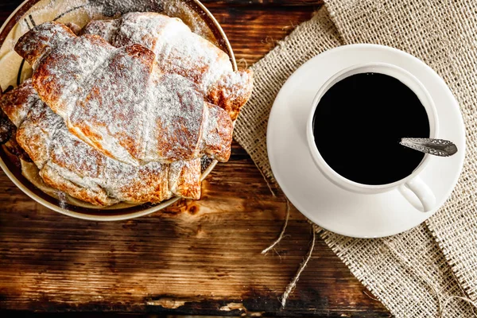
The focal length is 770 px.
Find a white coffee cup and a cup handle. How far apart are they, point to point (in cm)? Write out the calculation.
White coffee cup: pixel (405, 184), depth ≈ 53.3 cm
Cup handle: pixel (419, 194), depth ≈ 53.0 cm
Difference across the image ≈ 1.2 cm
Depth difference = 53.3 - 53.0 = 0.3 cm
Distance = sqrt(difference across the image^2 + depth difference^2) = sqrt(1.2^2 + 0.3^2) = 1.2 cm
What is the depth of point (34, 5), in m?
0.584
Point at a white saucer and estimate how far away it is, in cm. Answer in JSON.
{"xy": [332, 195], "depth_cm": 60.2}
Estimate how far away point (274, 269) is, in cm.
65.1
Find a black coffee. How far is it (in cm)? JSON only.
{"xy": [370, 128], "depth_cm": 53.9}
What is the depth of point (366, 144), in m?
0.538
